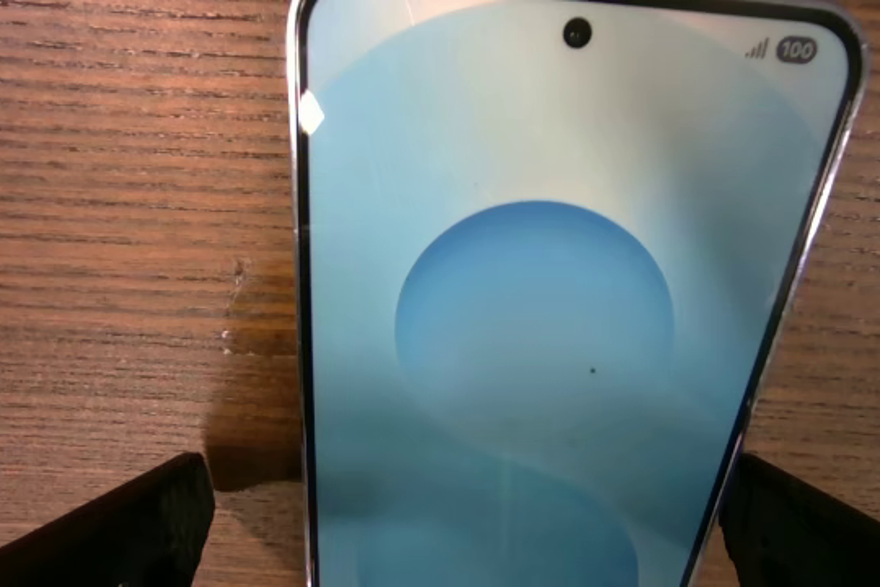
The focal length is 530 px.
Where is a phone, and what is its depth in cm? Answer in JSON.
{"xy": [566, 155], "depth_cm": 7.2}
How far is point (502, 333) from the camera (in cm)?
8.2
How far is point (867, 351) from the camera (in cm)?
8.9
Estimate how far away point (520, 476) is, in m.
0.09
